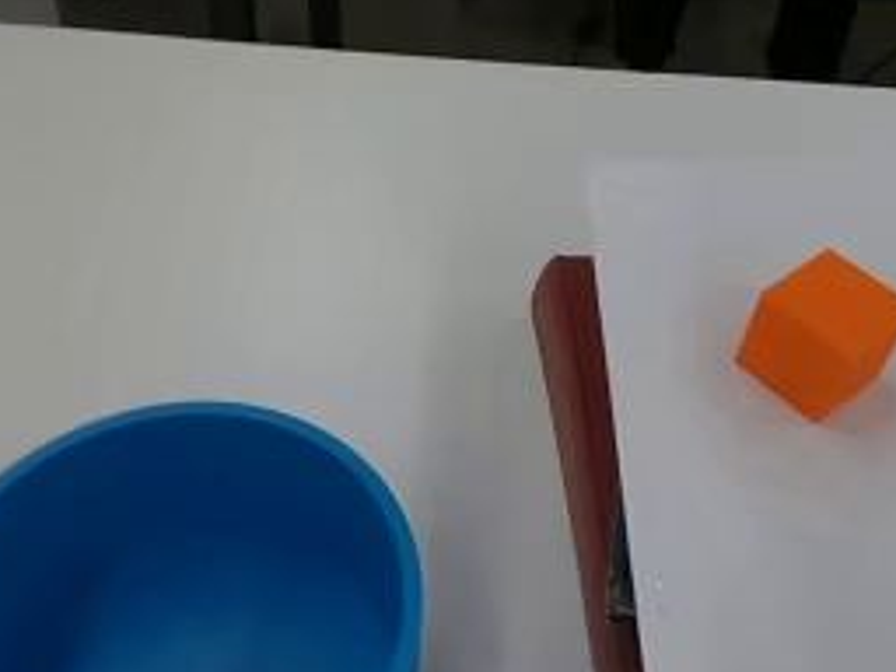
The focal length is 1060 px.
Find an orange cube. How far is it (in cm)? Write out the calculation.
Location: (824, 334)
Edges: (779, 396), (862, 271)
Size in pixels = sqrt((862 - 779)^2 + (396 - 271)^2) = 150 px
Physical size ≈ 5.6 cm
Distance = focal length * physical size / size in pixels = 1060 * 5.6 / 150 = 39.6 cm
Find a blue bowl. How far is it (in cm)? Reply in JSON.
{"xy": [162, 568], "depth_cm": 44.8}
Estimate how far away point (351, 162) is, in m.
0.672
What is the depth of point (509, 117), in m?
0.704
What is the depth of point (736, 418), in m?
0.407
